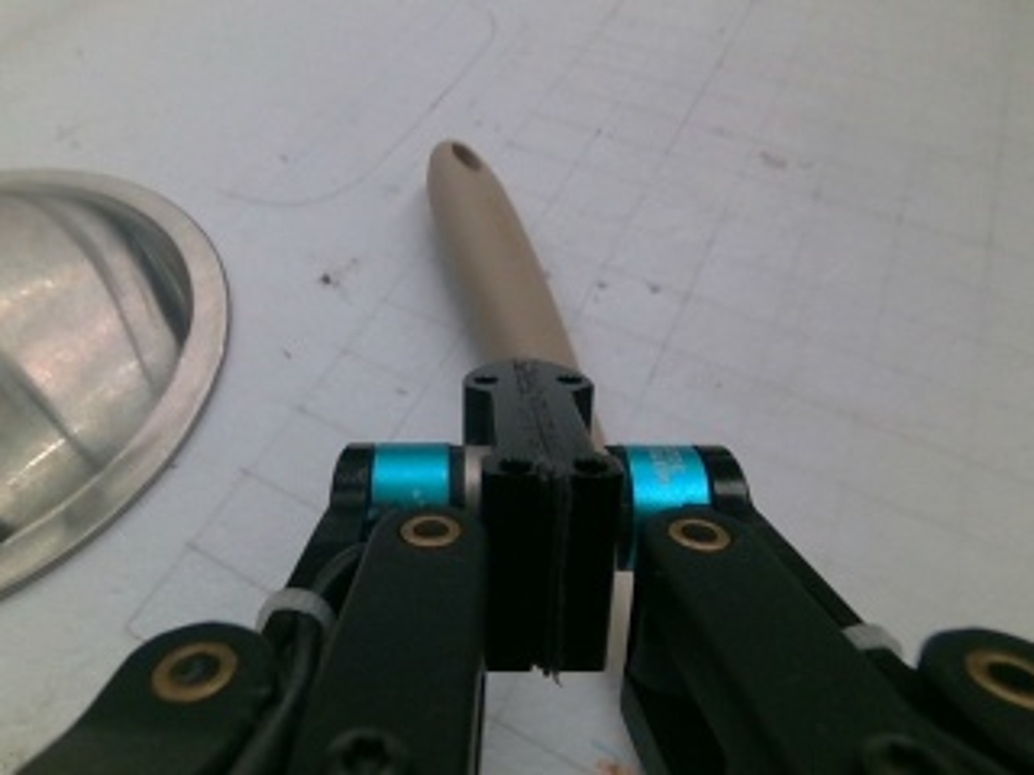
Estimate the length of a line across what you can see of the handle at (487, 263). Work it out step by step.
Physical span ≈ 2.3 cm
Edges: (450, 278), (532, 247)
Apparent span = sqrt((532 - 450)^2 + (278 - 247)^2) = 88 px
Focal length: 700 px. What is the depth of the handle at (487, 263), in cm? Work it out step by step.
Distance from the camera = focal length * physical span / apparent span = 700 * 2.3 / 88 = 18.3 cm
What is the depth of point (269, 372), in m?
0.176
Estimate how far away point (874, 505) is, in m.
0.152
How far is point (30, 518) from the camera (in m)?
0.149
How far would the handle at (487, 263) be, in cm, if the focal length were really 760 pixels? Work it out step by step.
Distance from the camera = focal length * physical span / apparent span = 760 * 2.3 / 88 = 19.9 cm
